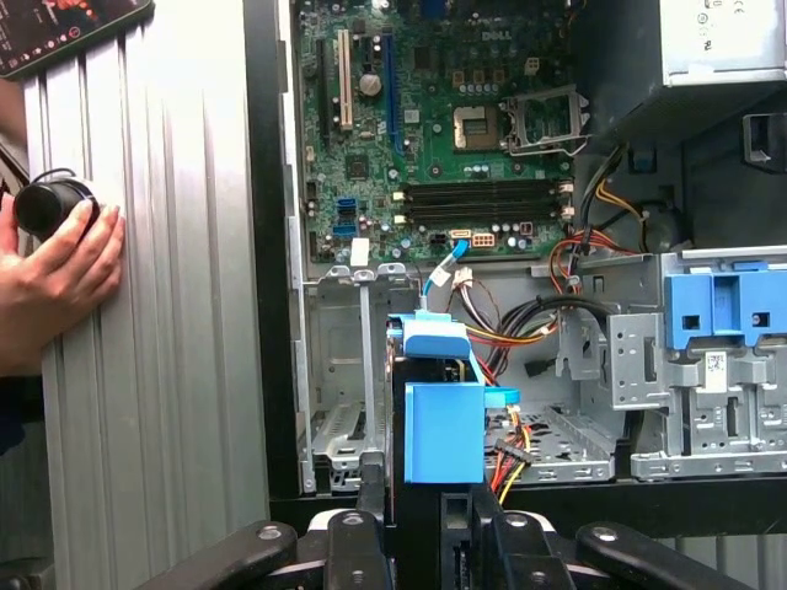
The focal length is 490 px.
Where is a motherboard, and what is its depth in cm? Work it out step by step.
Location: (444, 110)
Edge pixels: (304, 131), (582, 127)
Size in pixels = √((582 − 304)² + (131 − 127)²) = 278 px
Real size ≈ 24.7 cm
Depth = focal length × real size ÷ size in pixels = 490 × 24.7 ÷ 278 = 43.5 cm
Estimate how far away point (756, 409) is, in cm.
30.3
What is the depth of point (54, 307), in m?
0.430
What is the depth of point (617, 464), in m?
0.301
